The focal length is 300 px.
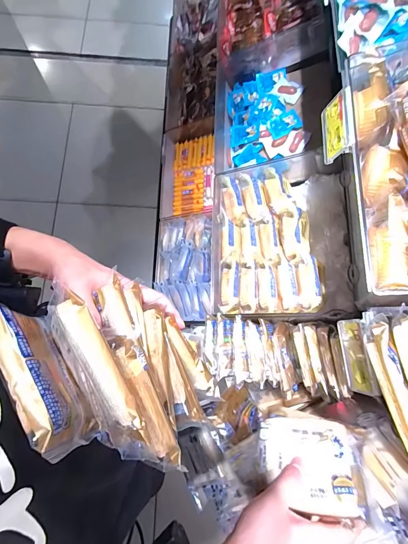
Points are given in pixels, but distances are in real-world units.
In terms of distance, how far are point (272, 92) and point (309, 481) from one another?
0.74m

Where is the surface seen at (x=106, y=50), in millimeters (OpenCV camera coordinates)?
(-579, -1314, 1787)

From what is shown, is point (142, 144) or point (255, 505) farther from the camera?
point (142, 144)

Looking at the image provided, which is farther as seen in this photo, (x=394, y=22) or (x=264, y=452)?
(x=394, y=22)

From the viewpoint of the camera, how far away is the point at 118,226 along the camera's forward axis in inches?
62.47

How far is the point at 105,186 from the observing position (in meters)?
1.60

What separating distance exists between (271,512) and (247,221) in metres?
0.47

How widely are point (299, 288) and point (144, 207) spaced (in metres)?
1.18

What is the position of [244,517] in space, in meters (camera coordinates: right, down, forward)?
(0.043, 0.257, 0.316)

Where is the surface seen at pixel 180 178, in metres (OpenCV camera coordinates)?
(-0.072, -0.289, 0.936)

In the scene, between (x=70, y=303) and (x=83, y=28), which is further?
(x=83, y=28)

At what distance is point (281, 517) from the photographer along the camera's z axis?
307 millimetres

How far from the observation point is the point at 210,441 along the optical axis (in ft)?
2.19

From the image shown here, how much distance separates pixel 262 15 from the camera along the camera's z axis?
0.70 meters

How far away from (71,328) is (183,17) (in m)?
1.22

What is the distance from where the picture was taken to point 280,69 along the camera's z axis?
2.327ft

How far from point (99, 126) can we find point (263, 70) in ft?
3.70

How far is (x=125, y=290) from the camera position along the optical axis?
1.076ft

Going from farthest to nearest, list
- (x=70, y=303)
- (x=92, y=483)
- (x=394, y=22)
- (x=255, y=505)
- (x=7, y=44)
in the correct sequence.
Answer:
(x=7, y=44) > (x=394, y=22) > (x=255, y=505) > (x=92, y=483) > (x=70, y=303)

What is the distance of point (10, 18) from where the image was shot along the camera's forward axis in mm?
1684

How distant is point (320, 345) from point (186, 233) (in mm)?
463

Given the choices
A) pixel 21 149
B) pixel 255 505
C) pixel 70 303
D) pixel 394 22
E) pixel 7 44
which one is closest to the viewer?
pixel 70 303

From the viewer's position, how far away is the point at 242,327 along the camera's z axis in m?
0.54
